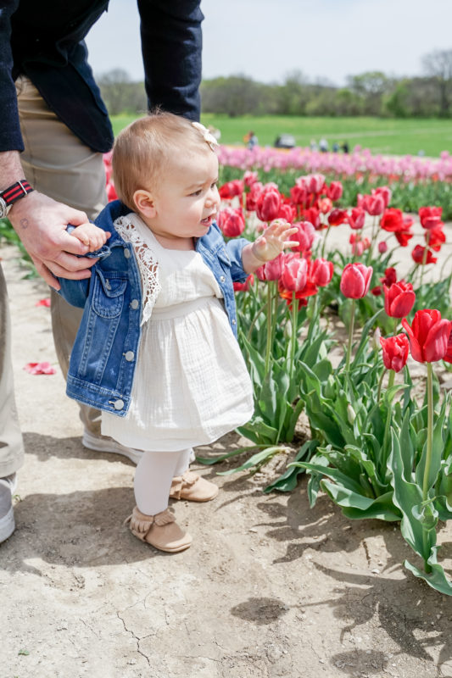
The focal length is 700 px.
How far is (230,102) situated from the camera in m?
67.1

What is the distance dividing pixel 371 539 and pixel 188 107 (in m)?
1.46

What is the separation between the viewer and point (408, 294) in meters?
1.97

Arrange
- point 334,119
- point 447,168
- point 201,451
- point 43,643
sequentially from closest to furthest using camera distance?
1. point 43,643
2. point 201,451
3. point 447,168
4. point 334,119

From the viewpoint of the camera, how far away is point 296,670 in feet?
5.22

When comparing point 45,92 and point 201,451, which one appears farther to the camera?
point 201,451

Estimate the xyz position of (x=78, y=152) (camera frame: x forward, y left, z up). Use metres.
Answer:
(2.35, 0.50, 0.63)

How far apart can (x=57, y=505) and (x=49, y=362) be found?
1407mm

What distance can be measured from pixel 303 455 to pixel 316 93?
247ft

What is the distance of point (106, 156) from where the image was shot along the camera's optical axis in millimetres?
5711

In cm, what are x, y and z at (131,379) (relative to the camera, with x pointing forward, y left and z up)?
(178, 24, -10)

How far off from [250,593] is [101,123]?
5.16ft

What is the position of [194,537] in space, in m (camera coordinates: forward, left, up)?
(2.12, 0.10, -0.60)

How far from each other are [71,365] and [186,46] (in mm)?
1128

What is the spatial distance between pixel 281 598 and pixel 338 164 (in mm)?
8084

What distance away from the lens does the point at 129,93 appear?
43.1 m

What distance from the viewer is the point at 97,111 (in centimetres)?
232

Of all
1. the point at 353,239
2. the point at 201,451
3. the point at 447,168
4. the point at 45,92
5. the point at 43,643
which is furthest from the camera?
the point at 447,168

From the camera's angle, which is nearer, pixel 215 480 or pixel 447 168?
pixel 215 480

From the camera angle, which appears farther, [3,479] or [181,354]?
[3,479]

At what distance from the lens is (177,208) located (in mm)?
1730

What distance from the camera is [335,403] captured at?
2.20 m

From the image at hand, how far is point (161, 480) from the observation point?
2014 mm
